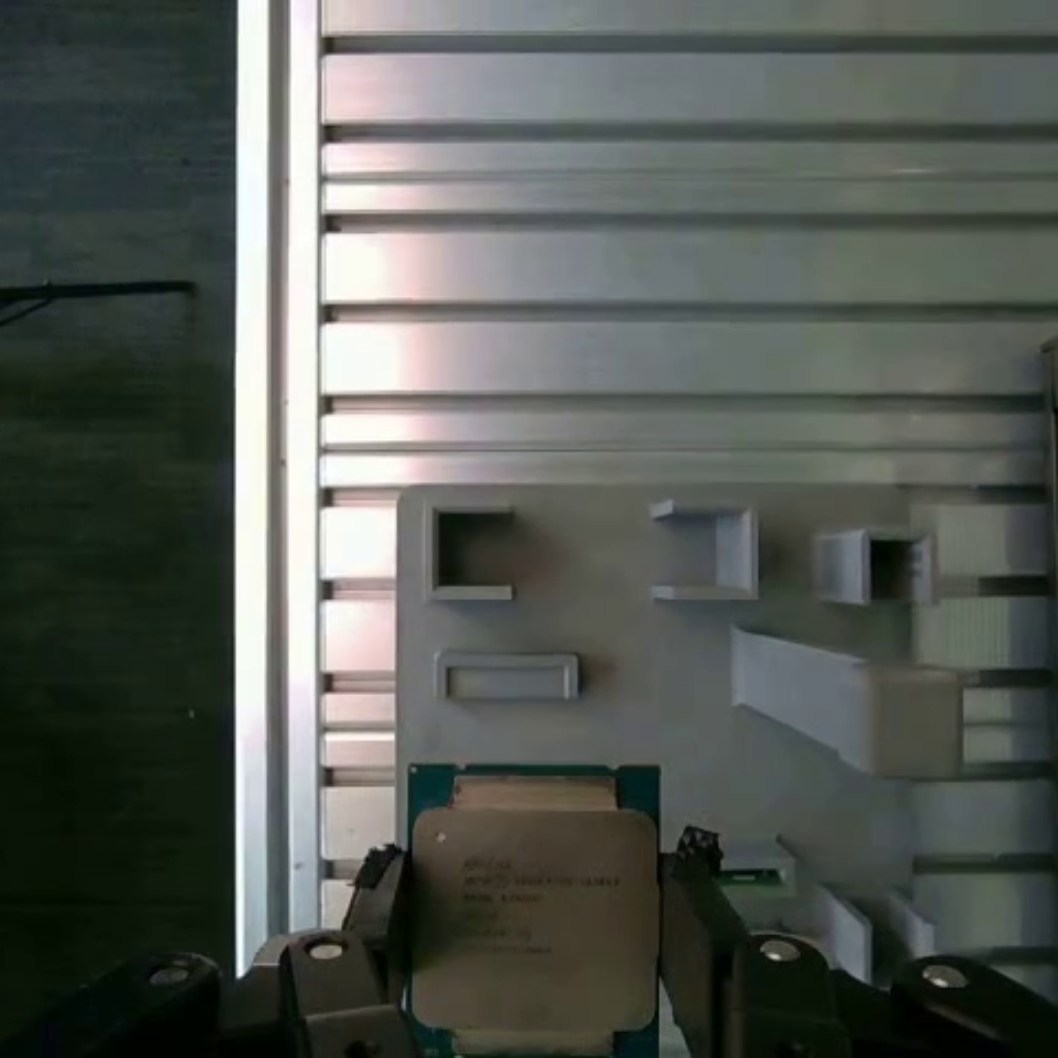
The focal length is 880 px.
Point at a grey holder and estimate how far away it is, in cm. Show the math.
Position in the image: (862, 567)
Opposite edges: (814, 565), (933, 565)
Apparent size = 933 − 814 = 119 px
Actual size ≈ 4.6 cm
Distance from the camera = focal length × actual size ÷ apparent size = 880 × 4.6 ÷ 119 = 34.0 cm
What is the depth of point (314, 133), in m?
0.379
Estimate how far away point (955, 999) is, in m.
0.102
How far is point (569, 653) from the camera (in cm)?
36.7
